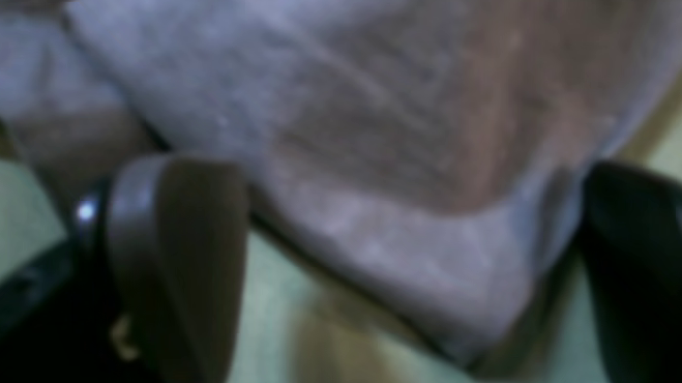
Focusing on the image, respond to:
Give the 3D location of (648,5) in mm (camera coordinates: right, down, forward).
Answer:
(73, -44, 130)

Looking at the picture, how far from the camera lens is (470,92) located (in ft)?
0.362

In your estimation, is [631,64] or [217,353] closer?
[217,353]

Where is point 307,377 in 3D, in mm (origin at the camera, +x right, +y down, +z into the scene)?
(-8, 46, 139)

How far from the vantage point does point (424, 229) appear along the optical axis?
0.365ft

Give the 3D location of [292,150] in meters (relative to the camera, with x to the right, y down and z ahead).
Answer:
(-0.010, -0.008, 0.122)

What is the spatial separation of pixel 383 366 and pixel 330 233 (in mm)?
39

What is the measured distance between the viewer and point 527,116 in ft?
0.368

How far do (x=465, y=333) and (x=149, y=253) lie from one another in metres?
0.074

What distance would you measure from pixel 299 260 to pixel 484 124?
5.5cm

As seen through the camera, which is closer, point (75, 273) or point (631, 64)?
point (75, 273)

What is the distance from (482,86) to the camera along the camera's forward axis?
11.1cm

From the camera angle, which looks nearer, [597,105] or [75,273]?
[75,273]

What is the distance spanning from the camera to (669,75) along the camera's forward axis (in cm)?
12.1

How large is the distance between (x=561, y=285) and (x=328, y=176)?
0.056 metres

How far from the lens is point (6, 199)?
0.196m

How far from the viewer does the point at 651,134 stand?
0.113 metres

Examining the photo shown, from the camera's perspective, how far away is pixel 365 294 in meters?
0.137

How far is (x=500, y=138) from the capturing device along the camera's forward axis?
0.111 m

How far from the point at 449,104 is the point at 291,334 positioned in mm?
71
